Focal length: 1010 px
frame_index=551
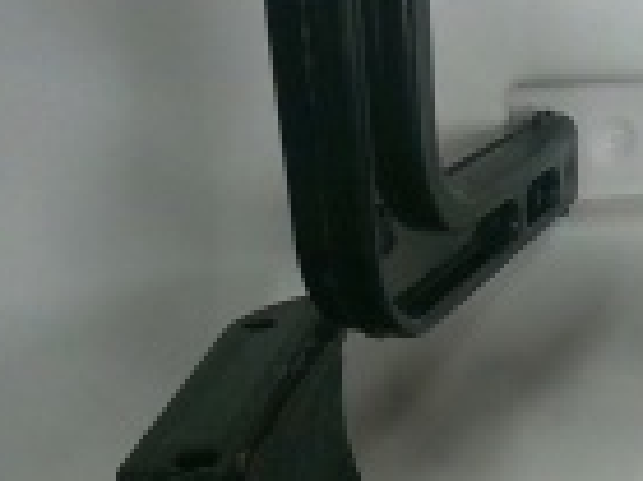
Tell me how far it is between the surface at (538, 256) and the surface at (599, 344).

0.6 in

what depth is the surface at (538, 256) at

4.7 in

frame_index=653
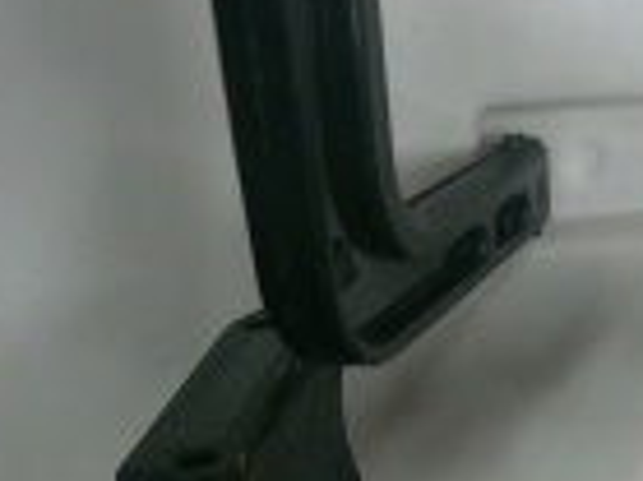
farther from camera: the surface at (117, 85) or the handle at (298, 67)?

The surface at (117, 85)

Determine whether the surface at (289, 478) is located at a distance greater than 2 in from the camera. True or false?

True

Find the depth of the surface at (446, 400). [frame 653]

5.0 in

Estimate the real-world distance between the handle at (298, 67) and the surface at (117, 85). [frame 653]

2.1 in

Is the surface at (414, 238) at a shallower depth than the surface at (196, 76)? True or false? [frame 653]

True

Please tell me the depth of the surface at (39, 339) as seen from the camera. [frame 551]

4.8 in

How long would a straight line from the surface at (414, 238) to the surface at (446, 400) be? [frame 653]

2.2 in

